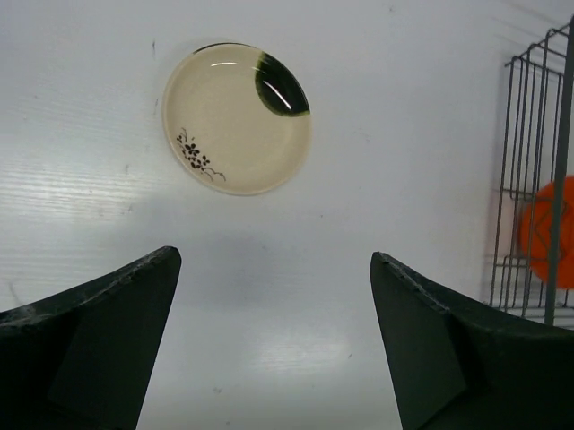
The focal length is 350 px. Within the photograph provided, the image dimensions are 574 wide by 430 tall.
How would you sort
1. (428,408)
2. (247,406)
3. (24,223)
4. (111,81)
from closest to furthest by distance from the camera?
(428,408)
(24,223)
(111,81)
(247,406)

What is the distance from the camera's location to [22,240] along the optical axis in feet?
0.995

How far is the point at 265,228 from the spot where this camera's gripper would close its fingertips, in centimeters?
23.8

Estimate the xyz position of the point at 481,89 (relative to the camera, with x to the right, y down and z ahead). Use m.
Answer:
(0.279, -0.186, 0.501)

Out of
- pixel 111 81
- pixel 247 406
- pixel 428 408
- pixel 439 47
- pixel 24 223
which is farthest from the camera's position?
pixel 439 47

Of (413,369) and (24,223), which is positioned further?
(24,223)

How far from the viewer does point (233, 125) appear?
36.5 centimetres

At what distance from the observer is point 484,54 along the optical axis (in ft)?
1.649

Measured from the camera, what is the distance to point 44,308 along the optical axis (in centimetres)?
8.1

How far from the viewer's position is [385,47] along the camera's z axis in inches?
17.26

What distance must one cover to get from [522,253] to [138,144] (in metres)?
0.544

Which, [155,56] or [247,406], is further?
[247,406]

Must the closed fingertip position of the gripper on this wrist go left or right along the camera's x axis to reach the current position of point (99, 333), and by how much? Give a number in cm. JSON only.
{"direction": "left", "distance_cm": 4.2}

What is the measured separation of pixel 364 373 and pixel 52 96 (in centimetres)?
45.0

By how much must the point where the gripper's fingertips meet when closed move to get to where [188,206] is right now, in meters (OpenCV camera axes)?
(-0.093, -0.029, 0.206)

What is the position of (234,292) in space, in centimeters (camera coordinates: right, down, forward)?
(-5.6, 7.9, 37.6)

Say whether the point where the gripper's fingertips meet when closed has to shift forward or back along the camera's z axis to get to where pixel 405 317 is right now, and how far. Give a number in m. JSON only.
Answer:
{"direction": "back", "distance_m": 0.045}

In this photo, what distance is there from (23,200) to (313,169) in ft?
0.925

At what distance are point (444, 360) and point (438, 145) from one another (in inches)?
17.67

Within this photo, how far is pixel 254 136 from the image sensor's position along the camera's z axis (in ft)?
1.224

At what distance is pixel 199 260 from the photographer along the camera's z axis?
1.184ft

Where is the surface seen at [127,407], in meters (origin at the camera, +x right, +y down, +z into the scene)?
(-0.048, 0.057, 0.106)

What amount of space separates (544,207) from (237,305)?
442 millimetres

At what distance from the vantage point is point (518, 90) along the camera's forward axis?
529 mm

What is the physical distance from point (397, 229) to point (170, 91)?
0.311 m

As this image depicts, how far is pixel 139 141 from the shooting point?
1.102 feet

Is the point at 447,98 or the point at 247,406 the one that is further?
the point at 447,98
